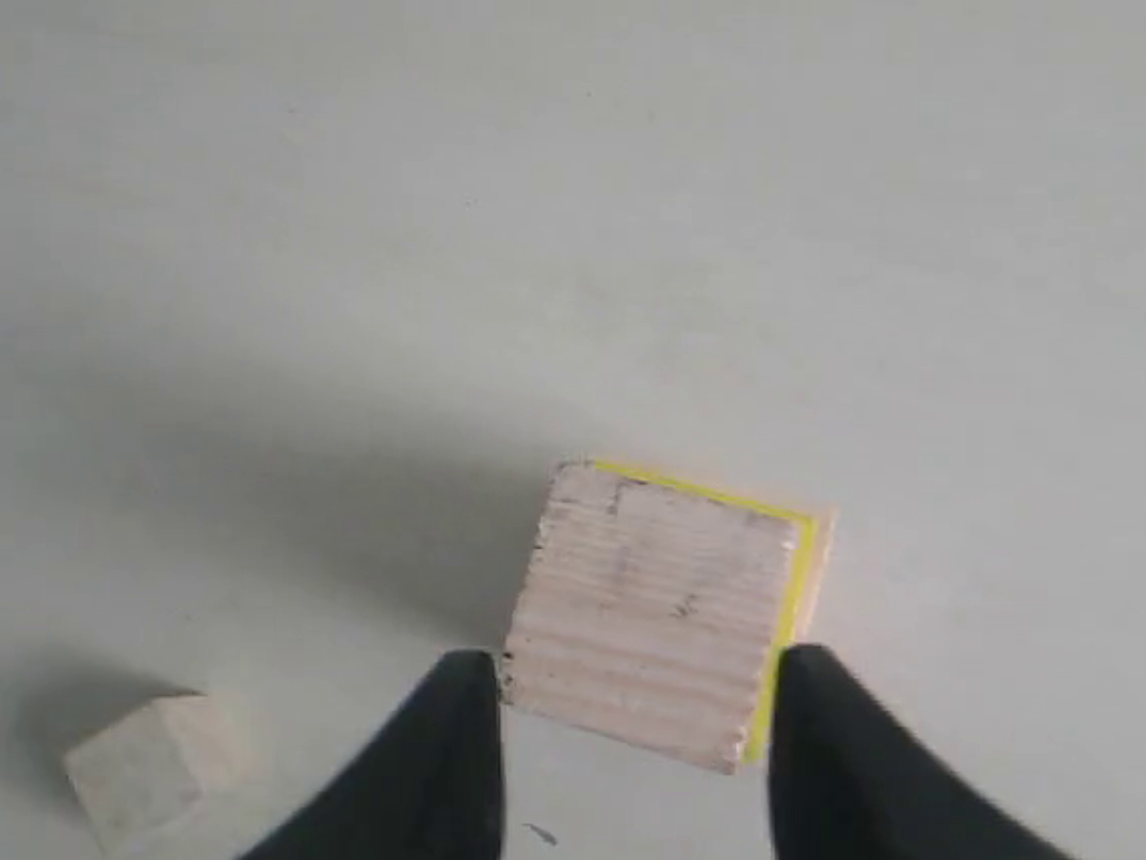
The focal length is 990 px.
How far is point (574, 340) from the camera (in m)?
0.407
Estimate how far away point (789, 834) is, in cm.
10.9
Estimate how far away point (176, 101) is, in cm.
44.9
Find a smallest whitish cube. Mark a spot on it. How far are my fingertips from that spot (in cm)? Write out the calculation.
Where the fingertips would meet: pixel (636, 724), depth ≈ 12.0 cm
Smallest whitish cube: pixel (146, 772), depth ≈ 35.6 cm
Forward = object depth − fingertip depth = 35.6 − 12.0 = 23.6 cm
Right of the fingertips ≈ -17.1 cm
Down from the fingertips ≈ 8.2 cm
Total distance = √(forward² + right² + down²) = √(23.6² + (-17.1)² + 8.2²) = 30.3 cm
